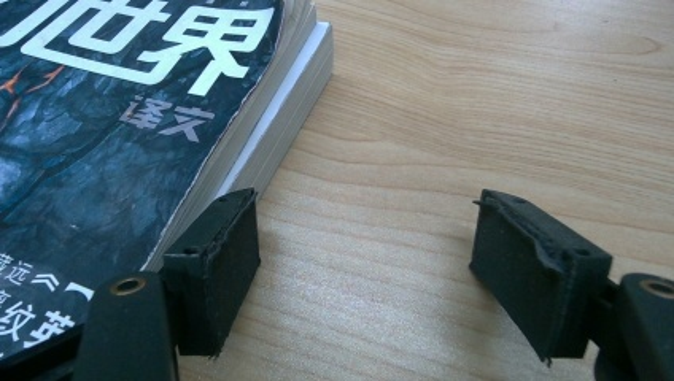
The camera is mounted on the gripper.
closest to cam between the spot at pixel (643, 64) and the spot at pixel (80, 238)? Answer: the spot at pixel (80, 238)
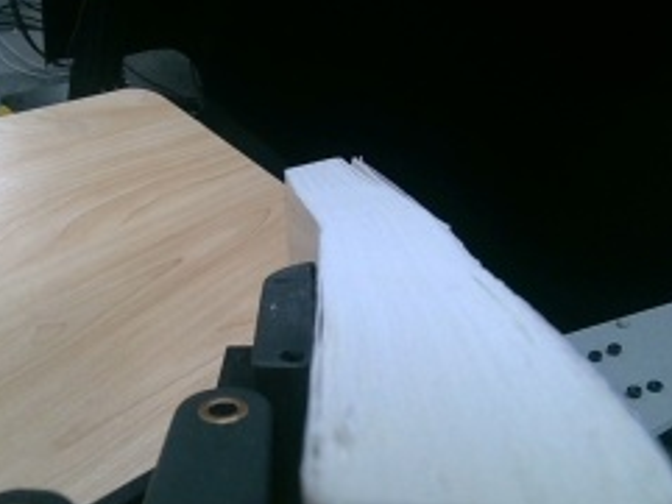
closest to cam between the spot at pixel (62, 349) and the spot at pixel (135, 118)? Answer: the spot at pixel (62, 349)
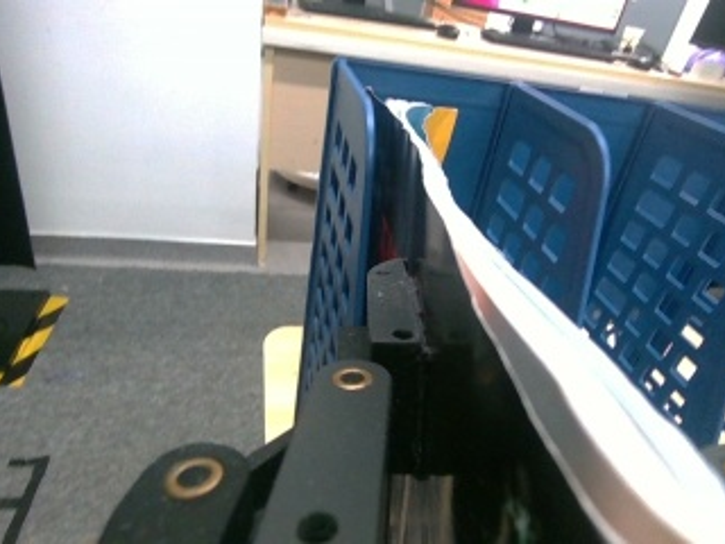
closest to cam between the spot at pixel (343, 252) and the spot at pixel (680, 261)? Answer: the spot at pixel (343, 252)
